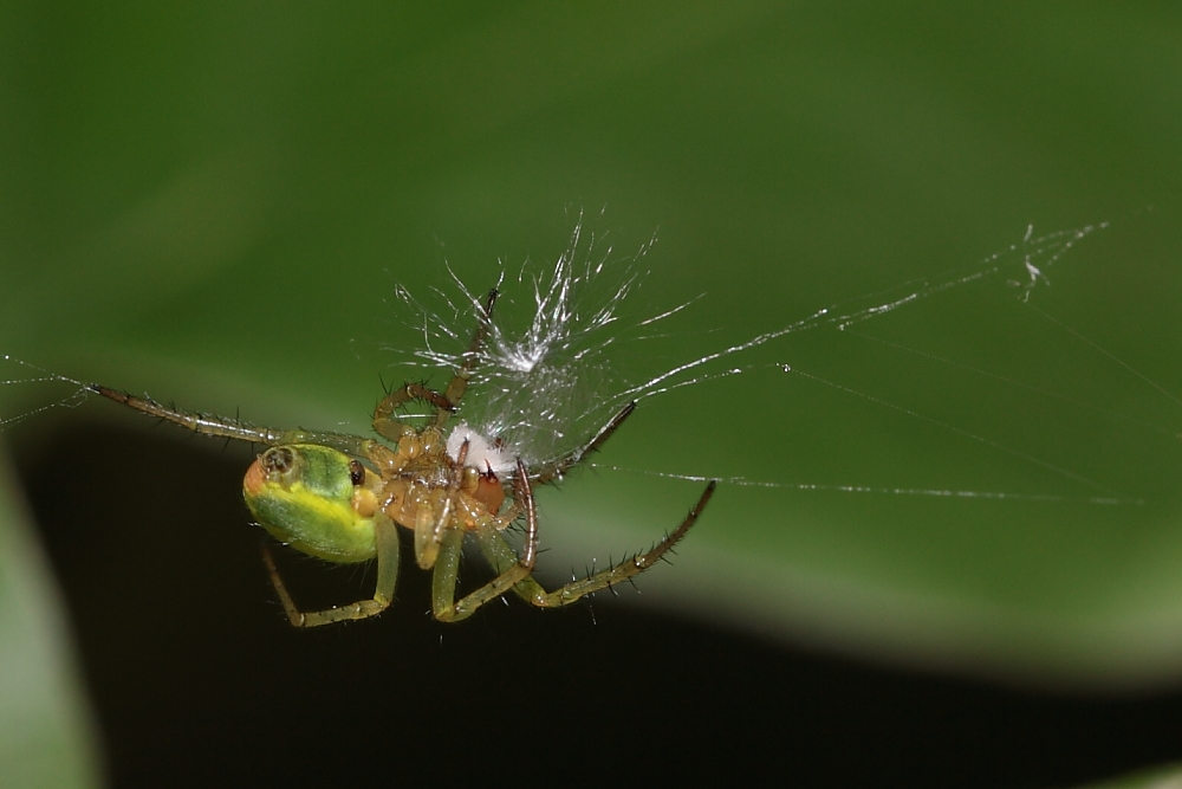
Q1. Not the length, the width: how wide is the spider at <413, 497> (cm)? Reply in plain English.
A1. The width across the spider at <413, 497> works out to 0.7 centimeters.

